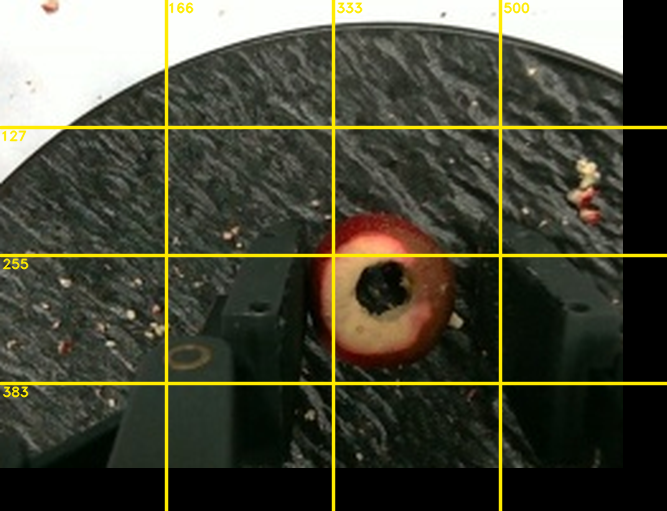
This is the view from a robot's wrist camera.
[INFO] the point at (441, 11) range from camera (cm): 13.4
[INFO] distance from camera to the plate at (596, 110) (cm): 10.4
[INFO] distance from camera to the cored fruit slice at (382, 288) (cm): 10.2
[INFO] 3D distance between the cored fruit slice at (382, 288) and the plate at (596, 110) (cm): 5.5
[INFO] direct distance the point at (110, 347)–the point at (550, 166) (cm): 10.0
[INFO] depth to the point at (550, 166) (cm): 10.8
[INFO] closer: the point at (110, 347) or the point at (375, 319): point at (375, 319)
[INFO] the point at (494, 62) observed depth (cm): 10.7
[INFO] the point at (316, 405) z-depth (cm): 11.7
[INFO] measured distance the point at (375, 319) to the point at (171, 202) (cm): 5.1
